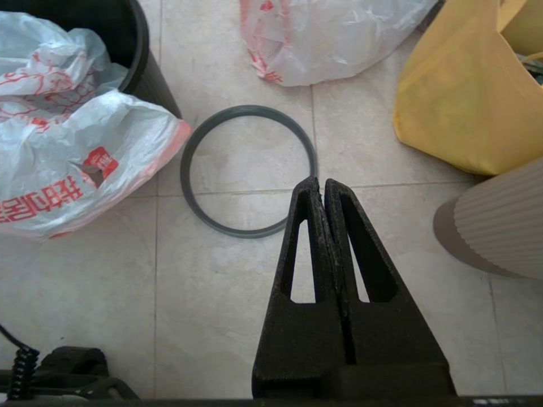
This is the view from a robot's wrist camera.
What's the camera's distance to point (457, 262) in centimetres? Leave out the unit.
Answer: 63.1
What's the camera's distance to point (197, 105) in centimetres? Leave out the unit.
Answer: 70.2
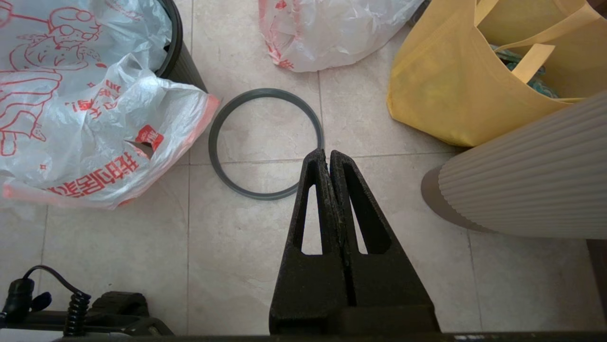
What's the camera's distance to point (388, 80) in centimetres? Leave out the unit.
Answer: 70.3
What's the camera's distance to point (60, 308) in centimetres? Leave out the unit.
Answer: 60.0
